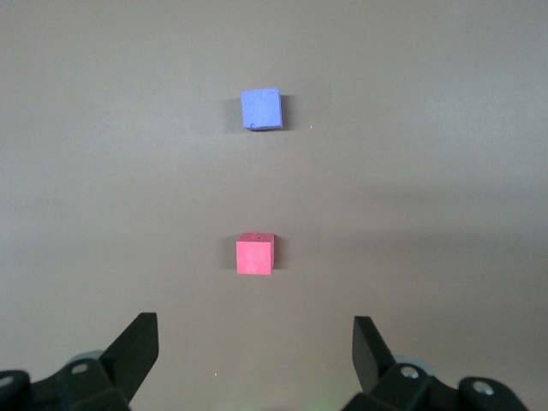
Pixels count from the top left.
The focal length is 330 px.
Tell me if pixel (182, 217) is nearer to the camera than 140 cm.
yes

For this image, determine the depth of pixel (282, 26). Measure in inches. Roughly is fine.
About 22 in from the camera.

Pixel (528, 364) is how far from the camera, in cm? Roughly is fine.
That's 63 cm.

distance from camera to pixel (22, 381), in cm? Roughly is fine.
Estimated at 10 cm.

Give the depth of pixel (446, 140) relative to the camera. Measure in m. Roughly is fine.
It's 0.57 m away.

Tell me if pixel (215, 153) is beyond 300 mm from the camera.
yes

